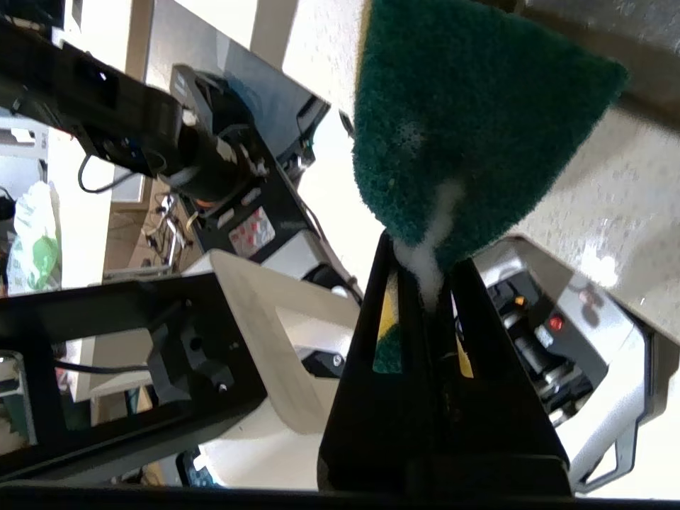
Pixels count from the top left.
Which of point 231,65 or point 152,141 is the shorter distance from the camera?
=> That would be point 152,141.
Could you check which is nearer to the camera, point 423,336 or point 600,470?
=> Point 423,336, it seems.
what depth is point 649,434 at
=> Depth: 100.7 cm.
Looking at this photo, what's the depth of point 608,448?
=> It's about 88.5 cm away.
